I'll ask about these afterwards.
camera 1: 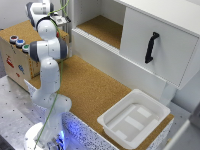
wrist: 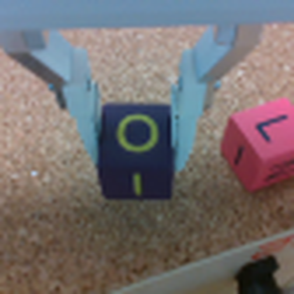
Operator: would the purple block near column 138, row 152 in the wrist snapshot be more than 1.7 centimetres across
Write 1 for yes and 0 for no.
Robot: 1
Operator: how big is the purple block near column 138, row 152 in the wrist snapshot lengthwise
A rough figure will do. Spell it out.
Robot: five centimetres
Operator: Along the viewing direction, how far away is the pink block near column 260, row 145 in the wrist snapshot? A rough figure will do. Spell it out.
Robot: nineteen centimetres
